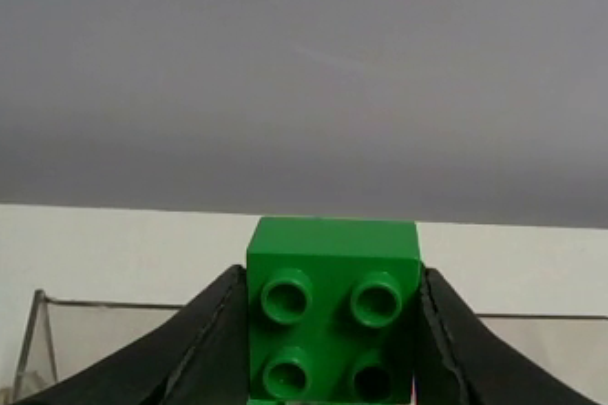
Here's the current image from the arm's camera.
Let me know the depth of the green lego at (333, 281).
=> 13.2 cm
